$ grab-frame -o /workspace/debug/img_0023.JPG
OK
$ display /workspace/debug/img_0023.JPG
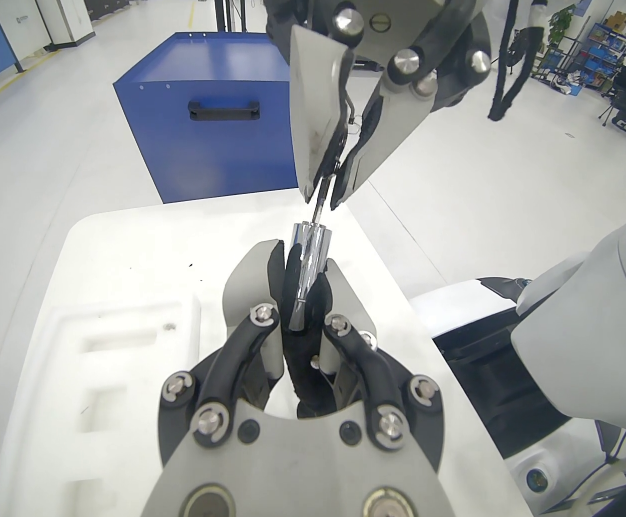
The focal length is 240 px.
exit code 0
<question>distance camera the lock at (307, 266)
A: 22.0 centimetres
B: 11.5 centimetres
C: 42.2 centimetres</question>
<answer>B</answer>
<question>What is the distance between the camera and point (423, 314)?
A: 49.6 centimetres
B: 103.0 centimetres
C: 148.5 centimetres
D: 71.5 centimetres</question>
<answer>D</answer>
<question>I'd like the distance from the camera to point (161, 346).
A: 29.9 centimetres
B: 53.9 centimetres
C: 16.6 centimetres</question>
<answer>A</answer>
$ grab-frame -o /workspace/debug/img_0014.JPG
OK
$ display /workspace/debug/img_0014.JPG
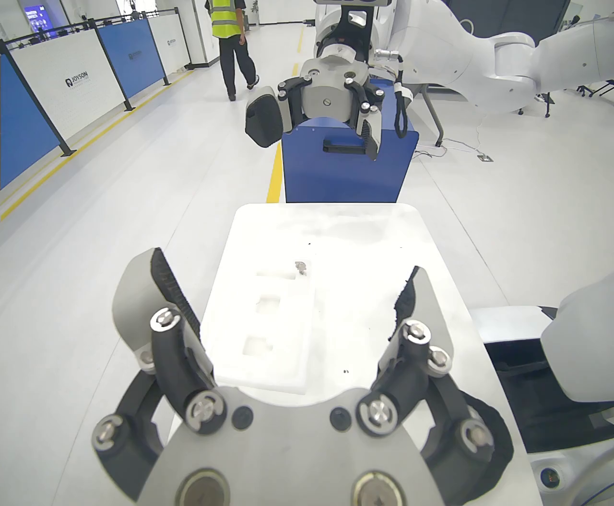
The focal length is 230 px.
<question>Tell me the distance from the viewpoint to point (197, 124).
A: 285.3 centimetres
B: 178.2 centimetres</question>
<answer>A</answer>
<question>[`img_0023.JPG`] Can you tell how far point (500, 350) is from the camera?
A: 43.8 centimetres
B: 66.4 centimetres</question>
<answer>B</answer>
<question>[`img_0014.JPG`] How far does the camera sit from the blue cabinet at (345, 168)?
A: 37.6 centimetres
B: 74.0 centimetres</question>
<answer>B</answer>
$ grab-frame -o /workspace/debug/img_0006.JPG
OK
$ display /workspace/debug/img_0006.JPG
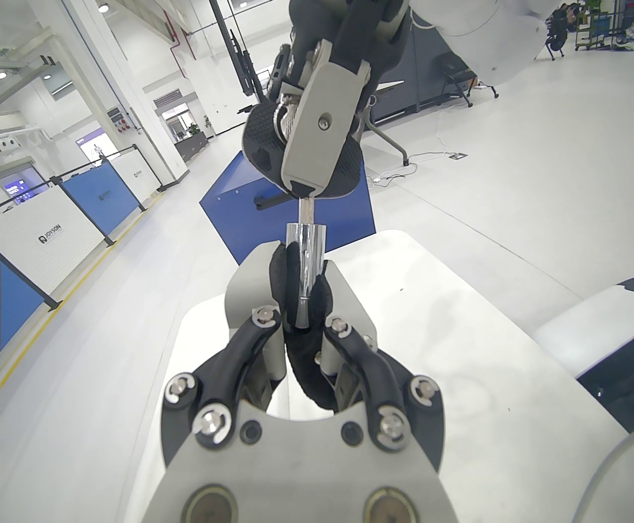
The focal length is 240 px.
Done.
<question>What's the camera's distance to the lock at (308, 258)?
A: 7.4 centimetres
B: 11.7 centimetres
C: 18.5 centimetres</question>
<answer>B</answer>
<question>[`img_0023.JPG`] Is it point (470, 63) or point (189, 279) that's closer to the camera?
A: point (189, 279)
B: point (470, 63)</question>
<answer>B</answer>
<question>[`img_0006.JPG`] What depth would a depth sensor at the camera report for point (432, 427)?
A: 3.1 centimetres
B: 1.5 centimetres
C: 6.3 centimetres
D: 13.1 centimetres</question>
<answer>C</answer>
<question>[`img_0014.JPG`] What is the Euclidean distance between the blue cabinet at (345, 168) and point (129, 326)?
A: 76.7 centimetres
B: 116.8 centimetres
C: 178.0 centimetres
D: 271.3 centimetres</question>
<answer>A</answer>
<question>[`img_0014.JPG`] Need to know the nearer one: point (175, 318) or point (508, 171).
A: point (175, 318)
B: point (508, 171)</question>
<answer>A</answer>
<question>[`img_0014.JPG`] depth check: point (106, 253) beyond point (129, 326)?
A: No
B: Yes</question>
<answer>B</answer>
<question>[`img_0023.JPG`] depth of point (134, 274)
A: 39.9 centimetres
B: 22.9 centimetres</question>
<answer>A</answer>
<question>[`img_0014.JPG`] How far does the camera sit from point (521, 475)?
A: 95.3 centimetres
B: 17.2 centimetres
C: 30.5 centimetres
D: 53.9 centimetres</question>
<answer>C</answer>
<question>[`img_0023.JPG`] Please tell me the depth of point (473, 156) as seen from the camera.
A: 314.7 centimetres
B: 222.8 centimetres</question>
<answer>B</answer>
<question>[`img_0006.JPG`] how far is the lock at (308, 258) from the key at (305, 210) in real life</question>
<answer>2.3 centimetres</answer>
